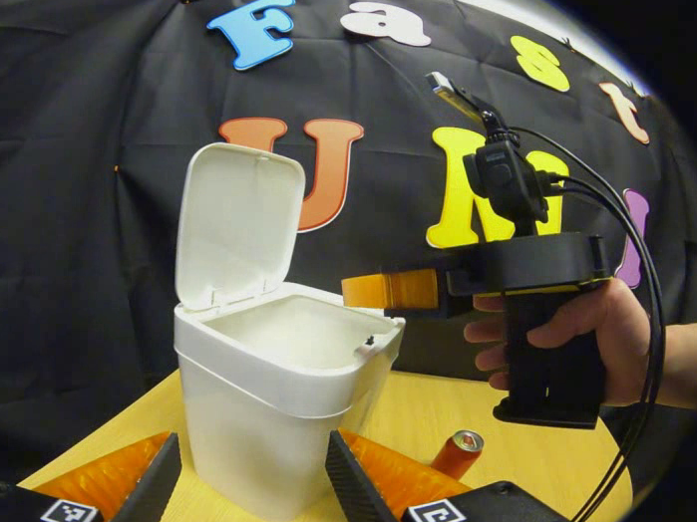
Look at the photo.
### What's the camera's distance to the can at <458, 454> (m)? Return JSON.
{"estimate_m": 0.341}

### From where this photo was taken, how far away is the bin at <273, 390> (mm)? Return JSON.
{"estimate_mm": 204}

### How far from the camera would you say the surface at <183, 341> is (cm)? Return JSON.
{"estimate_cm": 24.2}

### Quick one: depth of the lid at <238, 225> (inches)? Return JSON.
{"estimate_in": 12.3}

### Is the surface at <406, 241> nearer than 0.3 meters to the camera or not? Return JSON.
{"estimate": false}

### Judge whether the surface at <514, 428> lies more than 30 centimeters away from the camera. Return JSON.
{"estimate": true}

